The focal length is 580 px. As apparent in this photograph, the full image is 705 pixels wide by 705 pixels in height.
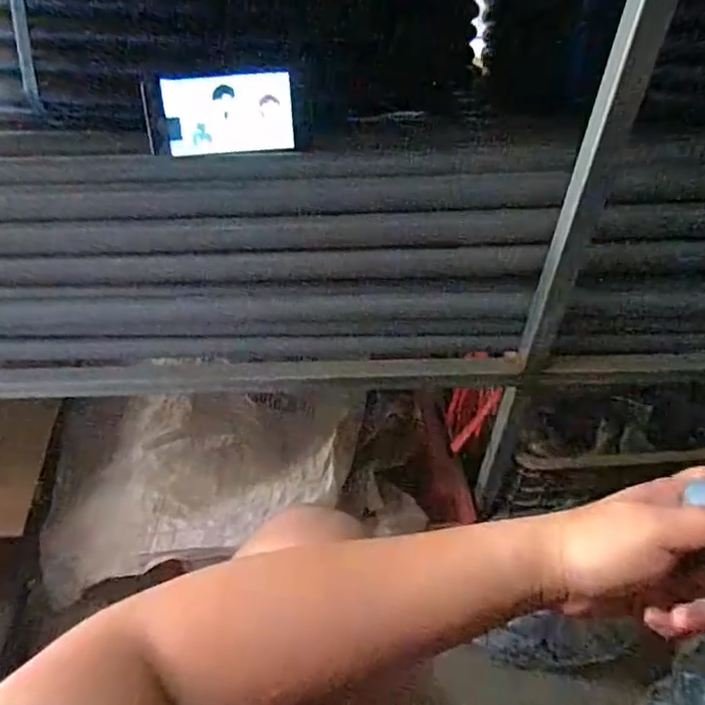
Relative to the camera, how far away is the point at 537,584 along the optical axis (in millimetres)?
342

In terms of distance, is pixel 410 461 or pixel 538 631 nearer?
pixel 538 631

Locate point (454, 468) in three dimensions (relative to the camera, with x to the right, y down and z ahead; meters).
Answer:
(0.158, 0.179, 0.909)

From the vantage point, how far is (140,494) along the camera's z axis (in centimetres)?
78.6

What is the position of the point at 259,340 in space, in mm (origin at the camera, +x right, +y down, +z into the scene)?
(-139, -19, 861)

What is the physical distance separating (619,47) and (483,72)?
0.566 meters

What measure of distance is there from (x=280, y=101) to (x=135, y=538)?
1.888 ft

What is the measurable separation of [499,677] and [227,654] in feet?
2.379

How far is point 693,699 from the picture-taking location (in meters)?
0.731

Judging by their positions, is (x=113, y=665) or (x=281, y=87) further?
(x=281, y=87)

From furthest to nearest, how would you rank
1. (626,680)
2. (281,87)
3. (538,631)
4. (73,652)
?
(626,680)
(538,631)
(281,87)
(73,652)

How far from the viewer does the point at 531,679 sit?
0.872 meters

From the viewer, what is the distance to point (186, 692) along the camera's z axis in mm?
305

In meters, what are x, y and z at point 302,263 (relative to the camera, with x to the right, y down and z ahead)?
(-0.071, -0.126, 0.815)

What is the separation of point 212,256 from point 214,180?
0.328 feet

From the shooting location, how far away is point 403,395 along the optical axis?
96.6 cm

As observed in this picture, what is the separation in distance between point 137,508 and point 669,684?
0.723 m

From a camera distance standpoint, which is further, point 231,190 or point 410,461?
point 410,461

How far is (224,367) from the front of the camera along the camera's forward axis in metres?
0.855

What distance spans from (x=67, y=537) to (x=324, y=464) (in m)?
0.411

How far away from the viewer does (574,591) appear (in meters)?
0.339

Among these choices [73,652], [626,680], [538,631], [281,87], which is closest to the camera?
[73,652]

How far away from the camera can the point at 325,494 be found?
0.779 meters
